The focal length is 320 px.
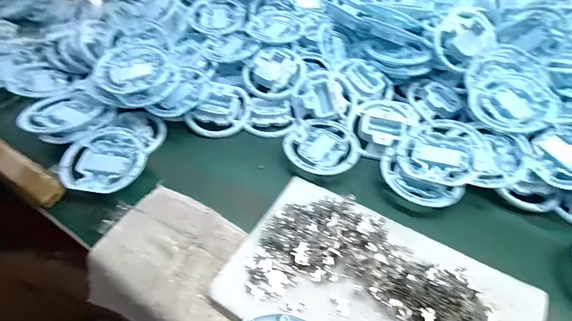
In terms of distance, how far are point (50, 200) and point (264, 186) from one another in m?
0.324

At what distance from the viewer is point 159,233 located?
37.0cm

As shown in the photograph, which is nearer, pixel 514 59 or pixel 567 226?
pixel 567 226

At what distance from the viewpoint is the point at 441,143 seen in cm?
44.9

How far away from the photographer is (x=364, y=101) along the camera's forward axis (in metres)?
0.513

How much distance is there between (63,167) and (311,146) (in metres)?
0.338

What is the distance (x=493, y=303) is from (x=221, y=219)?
0.311m

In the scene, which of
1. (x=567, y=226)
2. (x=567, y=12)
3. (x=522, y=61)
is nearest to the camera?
(x=567, y=226)

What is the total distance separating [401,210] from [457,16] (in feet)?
1.095

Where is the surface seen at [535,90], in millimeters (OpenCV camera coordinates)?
(360, -100, 458)

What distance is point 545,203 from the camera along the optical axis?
42.4 centimetres

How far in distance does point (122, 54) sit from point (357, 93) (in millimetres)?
384

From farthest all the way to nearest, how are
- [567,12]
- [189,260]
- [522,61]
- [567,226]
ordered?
[567,12] > [522,61] > [567,226] > [189,260]

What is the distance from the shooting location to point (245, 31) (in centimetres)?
58.5

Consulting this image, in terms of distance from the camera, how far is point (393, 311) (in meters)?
0.320

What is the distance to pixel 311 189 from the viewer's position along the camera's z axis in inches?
16.06

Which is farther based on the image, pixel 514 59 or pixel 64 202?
pixel 514 59

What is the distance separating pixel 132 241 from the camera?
0.366 m

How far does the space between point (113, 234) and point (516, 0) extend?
76.8 cm

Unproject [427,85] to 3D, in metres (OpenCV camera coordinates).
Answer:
(0.242, -0.129, 0.546)

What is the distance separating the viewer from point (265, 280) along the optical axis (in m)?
0.329

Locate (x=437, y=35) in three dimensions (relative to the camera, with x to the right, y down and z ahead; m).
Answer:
(0.249, -0.206, 0.523)

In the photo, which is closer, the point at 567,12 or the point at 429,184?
the point at 429,184
